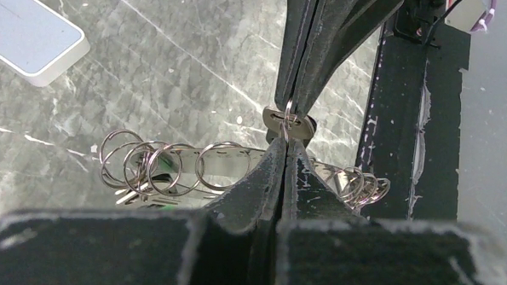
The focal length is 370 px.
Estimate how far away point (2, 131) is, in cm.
34.0
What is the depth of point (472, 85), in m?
0.483
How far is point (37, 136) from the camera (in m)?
0.345
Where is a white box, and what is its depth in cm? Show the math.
Position in the image: (24, 37)
Opposite edges: (2, 61), (43, 4)
Size in pixels = √((43 − 2)² + (61 − 4)²) = 70 px
Actual size ≈ 7.3 cm
Distance = focal length × actual size / size in pixels = 370 × 7.3 / 70 = 38.6 cm
